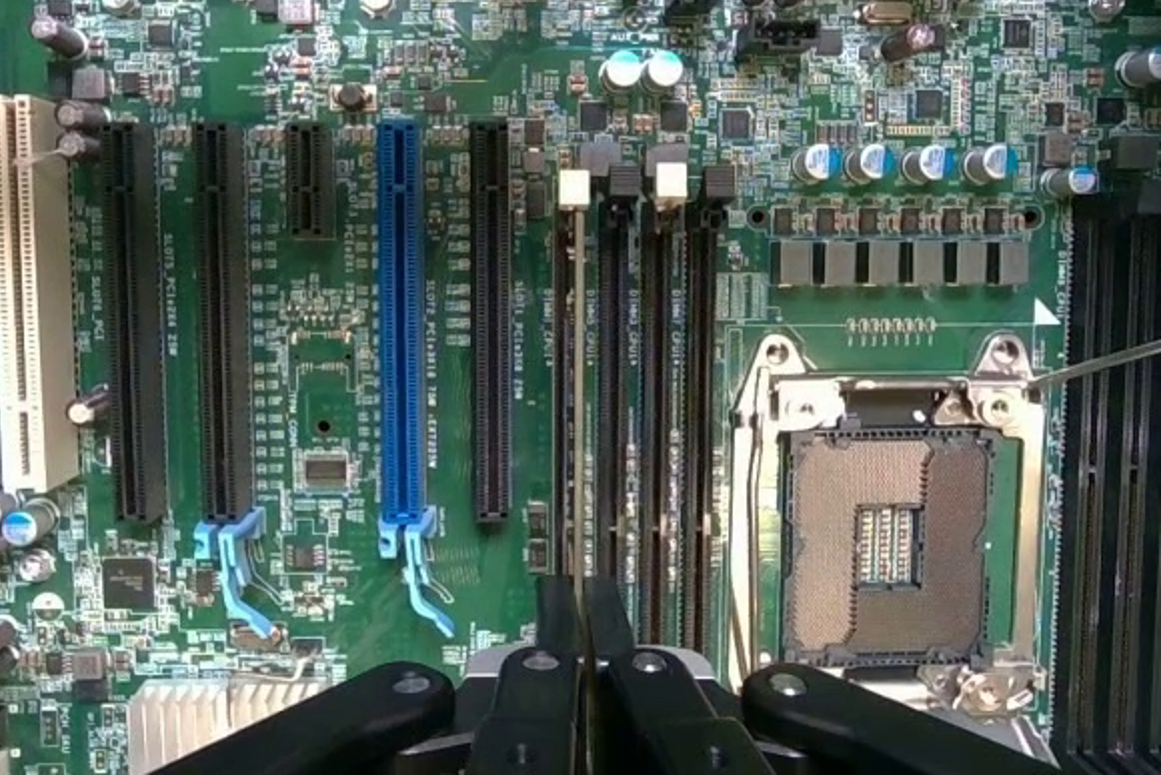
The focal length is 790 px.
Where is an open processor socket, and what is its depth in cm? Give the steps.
Position in the image: (889, 543)
Opposite edges: (730, 522), (1039, 525)
Apparent span = √((1039 − 730)² + (525 − 522)²) = 309 px
True span ≈ 7.7 cm
Depth = focal length × true span ÷ apparent span = 790 × 7.7 ÷ 309 = 19.7 cm
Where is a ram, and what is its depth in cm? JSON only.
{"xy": [573, 417], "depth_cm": 18.6}
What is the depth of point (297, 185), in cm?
17.7
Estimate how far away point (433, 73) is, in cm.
18.3
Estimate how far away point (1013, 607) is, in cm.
19.3
